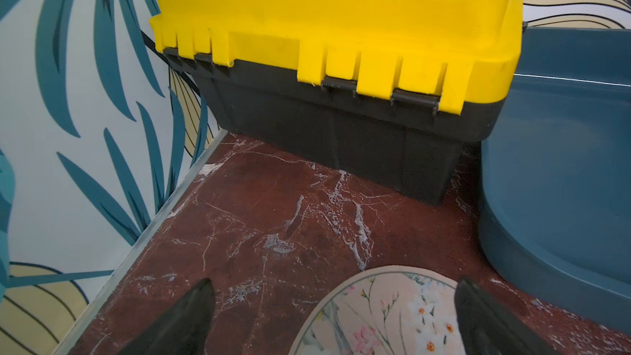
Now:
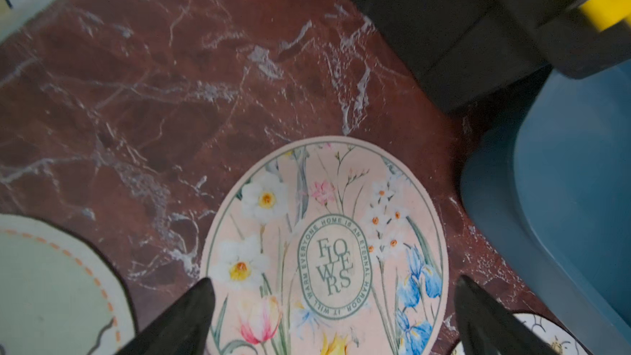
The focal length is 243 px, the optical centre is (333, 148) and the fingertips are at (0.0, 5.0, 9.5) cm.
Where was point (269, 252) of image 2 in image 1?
out of view
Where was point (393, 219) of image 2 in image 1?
[447, 335]
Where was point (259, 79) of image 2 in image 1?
[276, 259]
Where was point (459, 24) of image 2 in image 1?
[395, 145]
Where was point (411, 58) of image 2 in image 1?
[385, 179]
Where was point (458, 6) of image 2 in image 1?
[390, 134]
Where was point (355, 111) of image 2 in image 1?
[362, 244]
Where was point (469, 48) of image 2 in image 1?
[412, 154]
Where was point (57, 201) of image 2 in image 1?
out of view
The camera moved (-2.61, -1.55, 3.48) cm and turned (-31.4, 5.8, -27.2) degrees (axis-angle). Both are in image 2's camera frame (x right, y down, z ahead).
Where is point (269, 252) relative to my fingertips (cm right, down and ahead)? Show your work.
Same point in image 1: out of view, so can't triangulate
Depth ≈ 16.8 cm
Right of the camera ≈ -4.5 cm
Down from the camera ≈ 6.7 cm
Offset = (right, down, depth) − fingertips = (-4.5, 6.7, 16.8) − (0.0, 5.0, 9.5) = (-4.5, 1.7, 7.3) cm
Is that point where the fingertips would close? no
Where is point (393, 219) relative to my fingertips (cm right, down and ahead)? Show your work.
Same point in image 1: (447, 335)
Lens distortion: small, but non-square pixels can throw off triangulation
Depth ≈ 19.3 cm
Right of the camera ≈ 4.8 cm
Down from the camera ≈ 5.3 cm
Offset = (right, down, depth) − fingertips = (4.8, 5.3, 19.3) − (0.0, 5.0, 9.5) = (4.8, 0.3, 9.8) cm
Is that point where the fingertips would close? no
